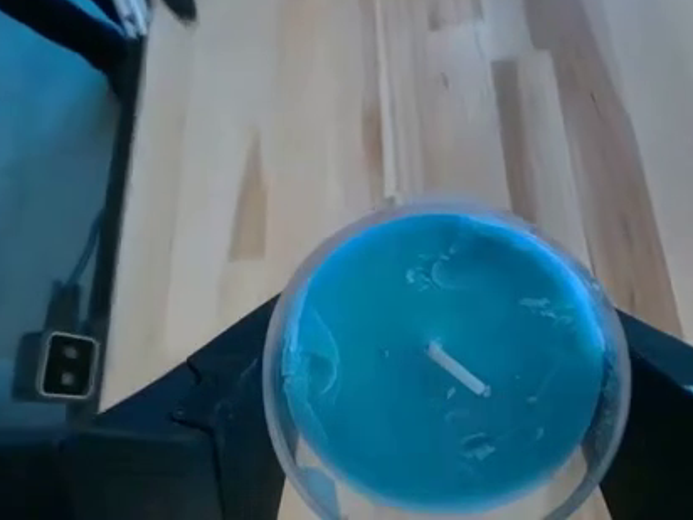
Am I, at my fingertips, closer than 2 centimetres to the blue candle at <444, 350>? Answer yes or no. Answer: No
